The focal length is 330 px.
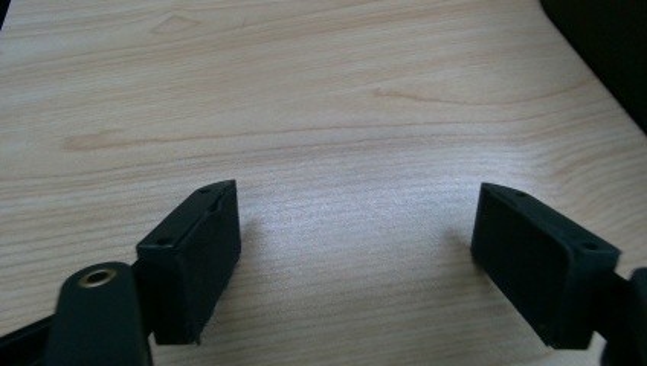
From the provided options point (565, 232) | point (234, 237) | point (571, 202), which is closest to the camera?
point (565, 232)

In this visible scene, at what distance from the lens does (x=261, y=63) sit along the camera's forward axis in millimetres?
139

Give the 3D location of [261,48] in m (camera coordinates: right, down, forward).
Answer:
(-0.027, -0.059, 0.143)

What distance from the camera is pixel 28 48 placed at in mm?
144

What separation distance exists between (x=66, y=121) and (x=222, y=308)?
97 mm

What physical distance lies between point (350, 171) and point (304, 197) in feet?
0.061

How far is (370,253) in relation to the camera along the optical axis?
0.104 metres

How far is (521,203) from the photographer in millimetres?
75

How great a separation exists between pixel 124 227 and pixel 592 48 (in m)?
0.190

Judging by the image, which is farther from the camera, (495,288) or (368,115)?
(368,115)

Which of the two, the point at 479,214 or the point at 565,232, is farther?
the point at 479,214

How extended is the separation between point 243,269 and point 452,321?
0.209 ft

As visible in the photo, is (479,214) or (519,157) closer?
(479,214)

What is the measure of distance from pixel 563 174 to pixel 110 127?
167 mm

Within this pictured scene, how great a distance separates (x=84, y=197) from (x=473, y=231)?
0.129 meters

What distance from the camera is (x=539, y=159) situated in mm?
118

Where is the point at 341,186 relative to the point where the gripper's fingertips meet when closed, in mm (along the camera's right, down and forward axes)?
(-4, -6, 1)

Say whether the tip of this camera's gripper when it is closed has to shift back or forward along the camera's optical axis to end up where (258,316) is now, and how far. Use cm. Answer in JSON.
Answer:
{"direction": "back", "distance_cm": 1.8}

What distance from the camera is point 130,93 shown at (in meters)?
0.133

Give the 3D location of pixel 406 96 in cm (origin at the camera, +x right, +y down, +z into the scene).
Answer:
(3.3, -3.4, 13.1)

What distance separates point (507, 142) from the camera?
12.1cm

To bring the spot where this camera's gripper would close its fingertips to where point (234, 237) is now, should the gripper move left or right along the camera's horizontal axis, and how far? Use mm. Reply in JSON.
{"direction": "left", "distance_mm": 33}

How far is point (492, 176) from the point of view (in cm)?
11.6

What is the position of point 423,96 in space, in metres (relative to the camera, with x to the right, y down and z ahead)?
(0.039, -0.034, 0.131)

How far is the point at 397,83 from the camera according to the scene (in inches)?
5.28

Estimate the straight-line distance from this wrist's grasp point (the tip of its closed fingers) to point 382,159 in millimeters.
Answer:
20

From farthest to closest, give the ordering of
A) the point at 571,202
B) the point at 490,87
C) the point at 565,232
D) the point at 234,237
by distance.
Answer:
1. the point at 490,87
2. the point at 571,202
3. the point at 234,237
4. the point at 565,232
